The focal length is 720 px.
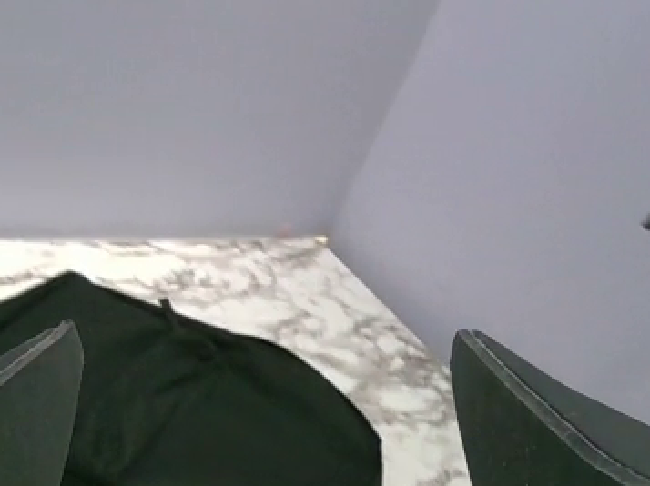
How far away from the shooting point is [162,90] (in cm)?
91.9

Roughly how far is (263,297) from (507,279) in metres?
0.36

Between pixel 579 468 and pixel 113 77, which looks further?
pixel 113 77

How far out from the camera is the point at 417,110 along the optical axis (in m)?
1.17

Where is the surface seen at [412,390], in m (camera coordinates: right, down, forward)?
(0.120, 0.204, 0.988)

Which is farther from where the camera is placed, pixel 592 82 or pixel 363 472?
pixel 592 82

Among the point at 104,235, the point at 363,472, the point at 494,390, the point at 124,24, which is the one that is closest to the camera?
the point at 494,390

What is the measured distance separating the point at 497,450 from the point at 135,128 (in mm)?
876

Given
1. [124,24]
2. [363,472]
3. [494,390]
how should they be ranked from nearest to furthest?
1. [494,390]
2. [363,472]
3. [124,24]

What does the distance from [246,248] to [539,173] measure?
0.46m

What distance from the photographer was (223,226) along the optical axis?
1.14m

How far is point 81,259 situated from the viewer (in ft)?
3.05

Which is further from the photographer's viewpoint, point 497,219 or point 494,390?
point 497,219

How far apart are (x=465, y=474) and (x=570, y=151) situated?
451mm

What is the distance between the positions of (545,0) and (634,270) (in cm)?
38.9

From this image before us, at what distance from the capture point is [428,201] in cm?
115.6

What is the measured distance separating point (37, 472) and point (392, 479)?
2.428ft

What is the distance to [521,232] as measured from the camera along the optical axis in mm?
1039

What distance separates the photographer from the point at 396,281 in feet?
3.93

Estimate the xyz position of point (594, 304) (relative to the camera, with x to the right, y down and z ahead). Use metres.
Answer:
(0.359, 0.083, 0.961)

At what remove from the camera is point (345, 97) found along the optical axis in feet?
3.71

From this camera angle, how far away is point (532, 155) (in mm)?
1026

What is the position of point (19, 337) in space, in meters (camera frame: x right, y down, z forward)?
(-0.288, 0.089, 0.657)
